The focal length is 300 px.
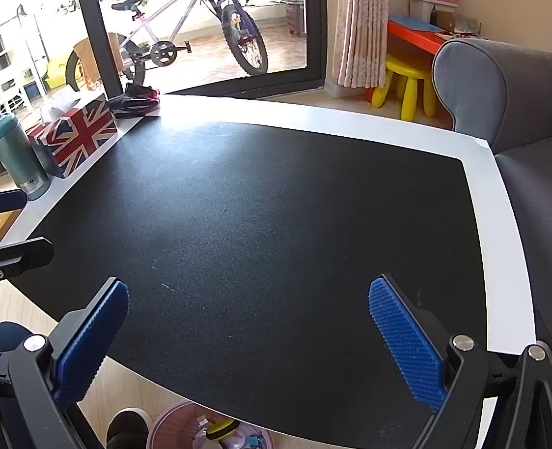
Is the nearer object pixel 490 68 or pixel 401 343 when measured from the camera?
pixel 401 343

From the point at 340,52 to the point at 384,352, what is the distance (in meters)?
1.37

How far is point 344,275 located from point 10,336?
42.1cm

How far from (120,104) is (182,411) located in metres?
0.64

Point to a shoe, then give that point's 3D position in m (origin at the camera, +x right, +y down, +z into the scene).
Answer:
(129,433), at (-0.303, 0.473, 0.493)

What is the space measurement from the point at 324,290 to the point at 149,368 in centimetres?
19.6

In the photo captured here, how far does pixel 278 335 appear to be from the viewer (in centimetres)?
28.1

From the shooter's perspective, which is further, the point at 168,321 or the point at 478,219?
the point at 478,219

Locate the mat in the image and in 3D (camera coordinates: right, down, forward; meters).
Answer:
(262, 231), at (-0.016, 0.008, 0.367)

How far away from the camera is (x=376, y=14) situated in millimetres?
1026

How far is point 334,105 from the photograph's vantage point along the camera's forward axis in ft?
4.74

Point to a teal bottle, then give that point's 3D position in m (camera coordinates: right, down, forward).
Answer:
(18,155), at (-0.430, -0.106, 0.360)

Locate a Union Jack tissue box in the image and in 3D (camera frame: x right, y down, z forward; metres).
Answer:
(75, 136), at (-0.366, -0.156, 0.448)

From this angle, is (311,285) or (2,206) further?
(311,285)

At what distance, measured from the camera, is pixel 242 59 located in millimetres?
1432

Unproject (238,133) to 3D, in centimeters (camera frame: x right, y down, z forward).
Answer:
(-6.4, -16.1, 51.3)

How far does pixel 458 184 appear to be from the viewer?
0.41m

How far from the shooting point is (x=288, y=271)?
0.33m

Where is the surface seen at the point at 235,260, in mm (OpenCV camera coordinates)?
(-46, 41, 340)

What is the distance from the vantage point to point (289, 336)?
28.0 cm

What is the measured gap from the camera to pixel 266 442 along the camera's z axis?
515mm
